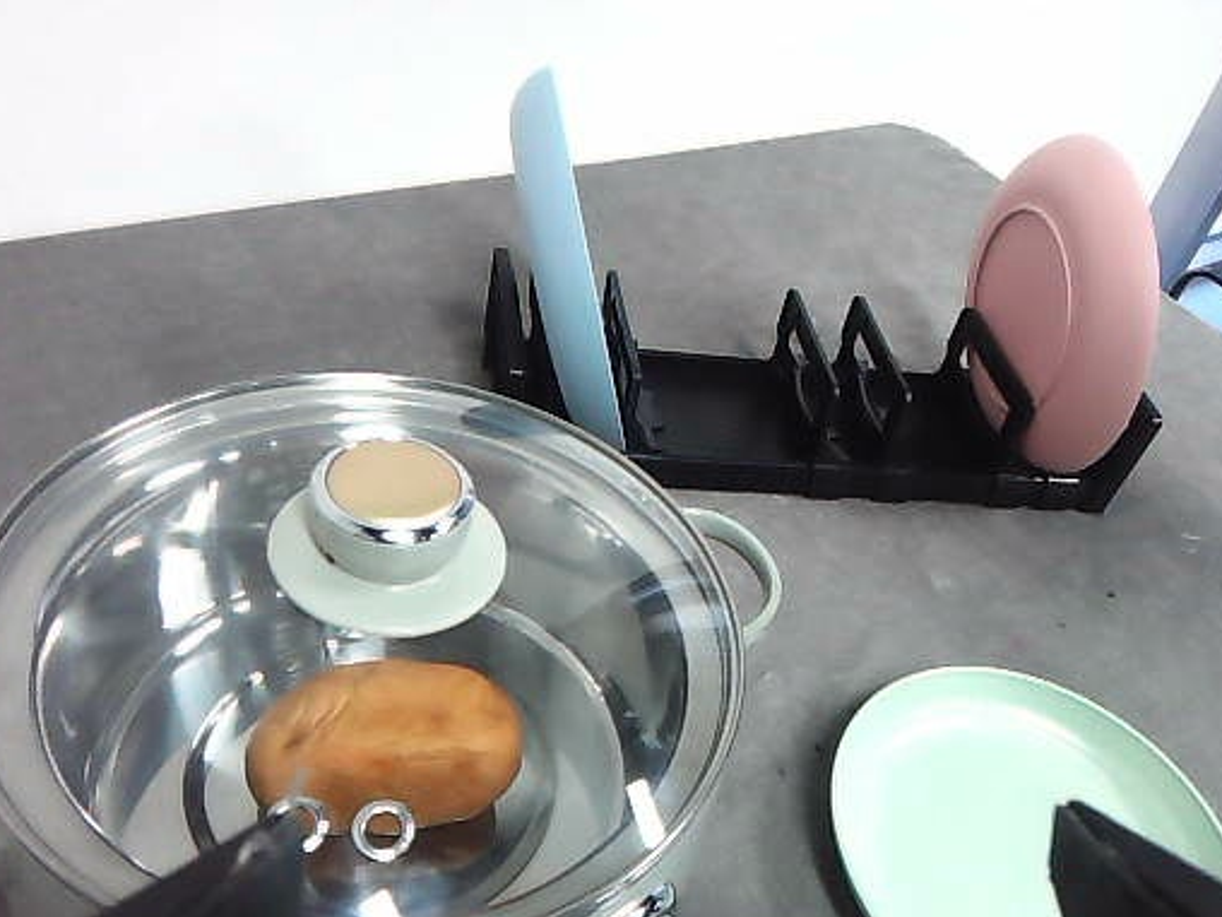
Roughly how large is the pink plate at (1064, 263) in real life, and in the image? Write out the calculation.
Real span ≈ 17.6 cm
Opposite edges: (1023, 163), (1122, 432)
Span in pixels = sqrt((1122 - 1023)^2 + (432 - 163)^2) = 287 px
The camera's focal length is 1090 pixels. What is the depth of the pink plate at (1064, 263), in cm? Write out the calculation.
Depth = focal length * real span / span in pixels = 1090 * 17.6 / 287 = 66.8 cm
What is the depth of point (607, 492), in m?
0.437
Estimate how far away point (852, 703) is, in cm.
57.1
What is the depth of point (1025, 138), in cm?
133.6
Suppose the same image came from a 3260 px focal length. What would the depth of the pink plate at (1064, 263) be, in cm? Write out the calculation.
Depth = focal length * real span / span in pixels = 3260 * 17.6 / 287 = 199.9 cm
